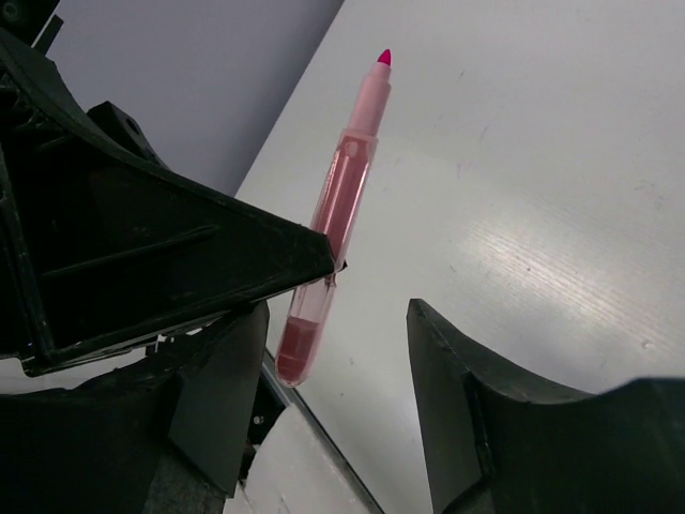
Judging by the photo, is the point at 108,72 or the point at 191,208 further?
the point at 108,72

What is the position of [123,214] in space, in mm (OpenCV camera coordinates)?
(-69, -12, 126)

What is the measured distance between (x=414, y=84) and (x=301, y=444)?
46.9 centimetres

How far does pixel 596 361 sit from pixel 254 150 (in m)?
0.63

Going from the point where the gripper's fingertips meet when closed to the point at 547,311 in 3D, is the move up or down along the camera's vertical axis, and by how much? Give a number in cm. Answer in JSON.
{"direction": "down", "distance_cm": 3.1}

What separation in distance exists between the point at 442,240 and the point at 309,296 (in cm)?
34.2

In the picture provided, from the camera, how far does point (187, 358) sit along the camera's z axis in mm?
90

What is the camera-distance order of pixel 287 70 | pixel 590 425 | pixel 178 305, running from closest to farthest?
pixel 590 425, pixel 178 305, pixel 287 70

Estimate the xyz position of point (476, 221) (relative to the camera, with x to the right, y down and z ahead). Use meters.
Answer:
(0.129, -0.034, 0.434)

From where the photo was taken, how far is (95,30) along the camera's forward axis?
553 millimetres

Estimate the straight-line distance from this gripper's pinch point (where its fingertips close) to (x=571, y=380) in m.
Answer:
0.28

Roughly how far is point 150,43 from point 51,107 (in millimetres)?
577

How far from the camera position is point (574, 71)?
0.41 m

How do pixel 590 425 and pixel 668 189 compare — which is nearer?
pixel 590 425

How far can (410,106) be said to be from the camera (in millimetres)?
531

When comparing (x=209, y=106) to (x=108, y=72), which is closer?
(x=108, y=72)

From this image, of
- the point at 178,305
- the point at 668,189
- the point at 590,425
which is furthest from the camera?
the point at 668,189

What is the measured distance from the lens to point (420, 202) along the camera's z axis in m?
0.49

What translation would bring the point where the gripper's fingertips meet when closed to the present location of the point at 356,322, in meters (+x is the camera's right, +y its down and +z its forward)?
(0.012, 0.063, 0.353)

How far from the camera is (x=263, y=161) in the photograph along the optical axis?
0.71m

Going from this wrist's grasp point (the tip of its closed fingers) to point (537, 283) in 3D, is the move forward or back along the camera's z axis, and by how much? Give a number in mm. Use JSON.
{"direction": "forward", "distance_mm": 232}

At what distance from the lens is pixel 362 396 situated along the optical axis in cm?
47.1

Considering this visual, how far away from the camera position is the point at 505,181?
42.5 centimetres

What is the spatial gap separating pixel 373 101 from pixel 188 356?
0.10 metres

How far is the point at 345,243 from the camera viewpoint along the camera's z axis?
0.13 metres

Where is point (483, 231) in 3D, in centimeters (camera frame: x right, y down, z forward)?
(13.4, -2.3, 42.7)
